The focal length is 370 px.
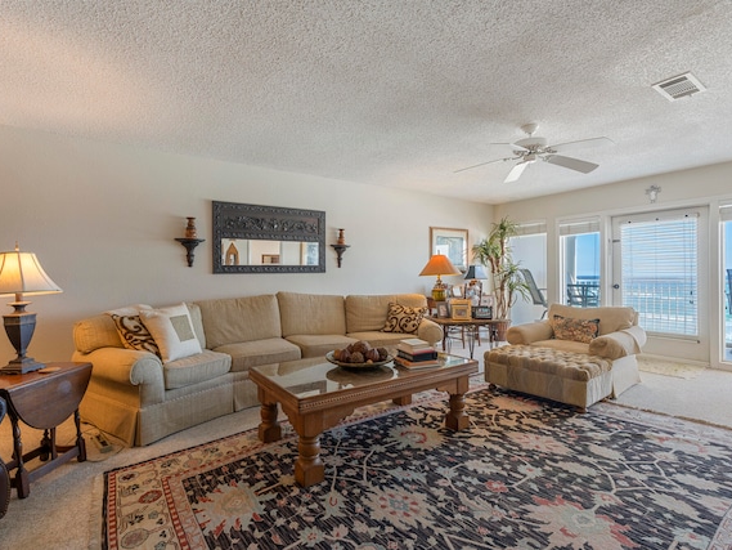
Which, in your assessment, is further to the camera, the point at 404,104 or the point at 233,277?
the point at 233,277

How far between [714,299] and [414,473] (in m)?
4.69

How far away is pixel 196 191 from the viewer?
12.8 feet

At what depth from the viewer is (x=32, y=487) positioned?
1.95 meters

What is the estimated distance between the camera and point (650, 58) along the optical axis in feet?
7.27

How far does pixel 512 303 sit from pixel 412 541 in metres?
5.45

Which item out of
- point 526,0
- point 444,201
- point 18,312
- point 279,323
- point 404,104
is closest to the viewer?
point 526,0

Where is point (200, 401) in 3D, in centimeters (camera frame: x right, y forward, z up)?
(-128, 280, -97)

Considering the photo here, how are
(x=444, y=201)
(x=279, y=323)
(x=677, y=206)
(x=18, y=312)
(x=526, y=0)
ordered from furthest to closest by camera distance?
(x=444, y=201), (x=677, y=206), (x=279, y=323), (x=18, y=312), (x=526, y=0)

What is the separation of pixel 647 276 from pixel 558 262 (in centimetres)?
115

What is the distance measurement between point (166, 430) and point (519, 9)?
3.30 meters

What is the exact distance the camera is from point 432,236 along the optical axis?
5.95 metres

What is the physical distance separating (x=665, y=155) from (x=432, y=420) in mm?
3855

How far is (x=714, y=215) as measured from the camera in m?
4.52

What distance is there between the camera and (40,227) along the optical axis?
3104 millimetres

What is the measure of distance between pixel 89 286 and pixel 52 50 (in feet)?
6.75

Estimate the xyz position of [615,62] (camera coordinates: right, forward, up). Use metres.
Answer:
(1.49, 2.25, 1.27)

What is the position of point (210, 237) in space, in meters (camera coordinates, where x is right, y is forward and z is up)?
(-1.71, 3.98, 0.41)

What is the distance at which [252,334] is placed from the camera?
3.80 m

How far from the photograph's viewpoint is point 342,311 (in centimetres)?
454

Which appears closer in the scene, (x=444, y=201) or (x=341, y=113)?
(x=341, y=113)

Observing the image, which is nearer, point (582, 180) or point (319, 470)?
point (319, 470)

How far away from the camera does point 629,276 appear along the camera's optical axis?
5.35 m
